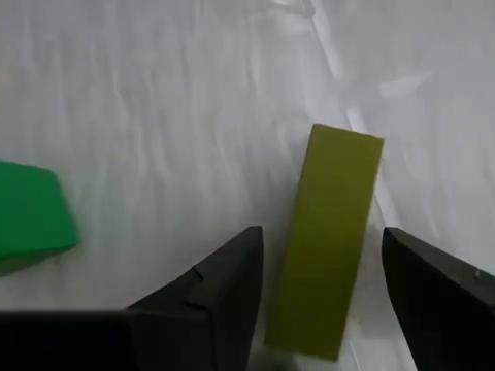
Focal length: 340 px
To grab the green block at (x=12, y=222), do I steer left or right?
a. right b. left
b
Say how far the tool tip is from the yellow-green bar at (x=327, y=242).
0.2 centimetres
